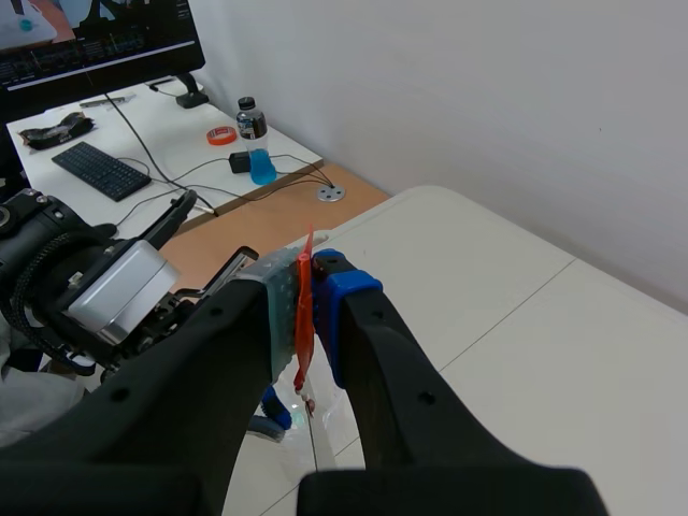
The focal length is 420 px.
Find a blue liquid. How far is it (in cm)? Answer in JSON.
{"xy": [263, 172], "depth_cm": 113.0}
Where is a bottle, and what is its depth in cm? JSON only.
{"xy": [252, 123], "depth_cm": 101.7}
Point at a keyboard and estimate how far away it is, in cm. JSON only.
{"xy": [103, 172], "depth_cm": 122.2}
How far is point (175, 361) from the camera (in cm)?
7.2
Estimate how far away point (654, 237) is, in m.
0.584
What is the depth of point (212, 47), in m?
1.485
